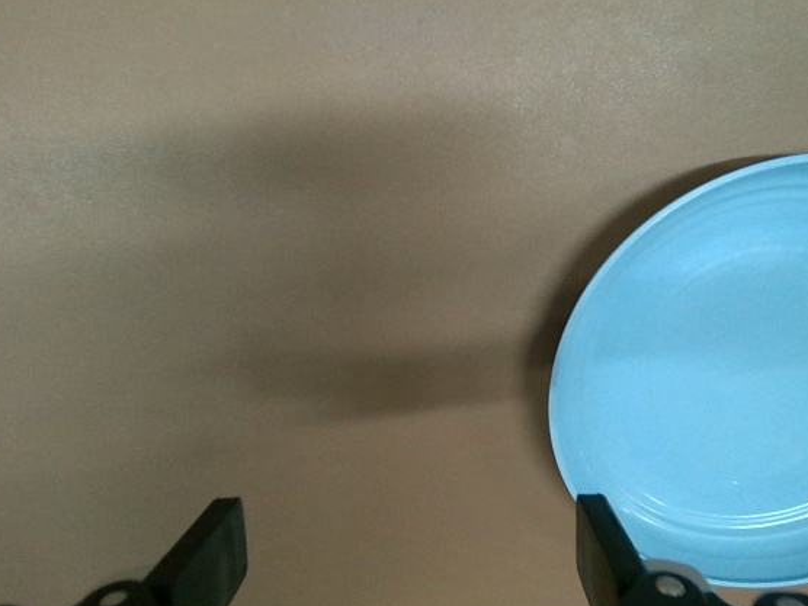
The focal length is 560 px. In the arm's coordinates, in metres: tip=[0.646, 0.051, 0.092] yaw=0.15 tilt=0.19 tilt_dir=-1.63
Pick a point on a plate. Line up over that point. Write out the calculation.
Plate: at (731, 382)
Going straight down, the gripper lands at: (431, 368)
Gap right in the image ≈ 0.133 m
Gap up in the image ≈ -0.007 m
Image right, in the arm's axes = (cos(yaw), sin(yaw)) = (cos(0.15), sin(0.15)) = (0.989, 0.149)
Image up, in the arm's axes = (-sin(yaw), cos(yaw)) = (-0.149, 0.989)
Move = gap right · image right + gap up · image up = 0.133 · (0.989, 0.149) + (-0.007) · (-0.149, 0.989) = (0.133, 0.013) m
New position = tip + move = (0.646, 0.051) + (0.133, 0.013) = (0.779, 0.064) m
Distance to move = √(0.133² + 0.013²) = 0.134 m
Lined up already (within 0.02 m)? 0.134 ≥ 0.02, so no
